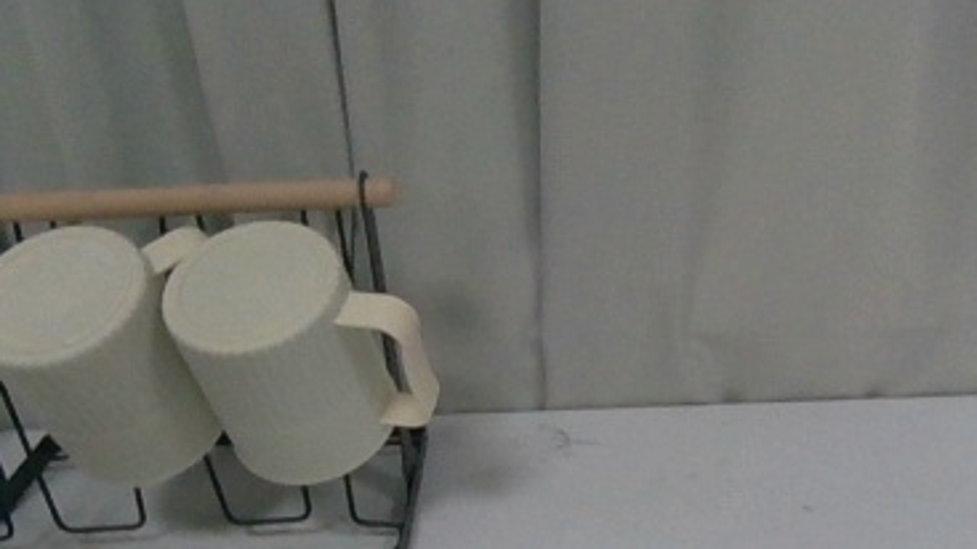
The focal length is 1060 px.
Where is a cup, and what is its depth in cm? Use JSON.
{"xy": [278, 337], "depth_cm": 42.4}
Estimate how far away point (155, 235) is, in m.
0.513
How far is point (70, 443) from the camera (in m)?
0.470
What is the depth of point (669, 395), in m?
0.652
